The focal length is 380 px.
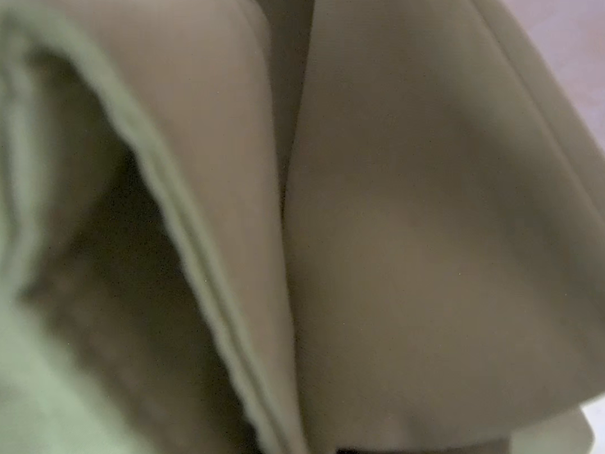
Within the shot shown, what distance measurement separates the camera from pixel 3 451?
0.18m

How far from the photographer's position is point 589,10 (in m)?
0.13

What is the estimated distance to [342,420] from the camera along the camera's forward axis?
3.41 inches

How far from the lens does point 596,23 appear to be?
0.13 m

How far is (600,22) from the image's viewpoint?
12.8cm

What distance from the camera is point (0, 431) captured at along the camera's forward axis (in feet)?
0.59

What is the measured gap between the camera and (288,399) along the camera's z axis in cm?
7.3

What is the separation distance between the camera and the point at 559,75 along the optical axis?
5.25 inches
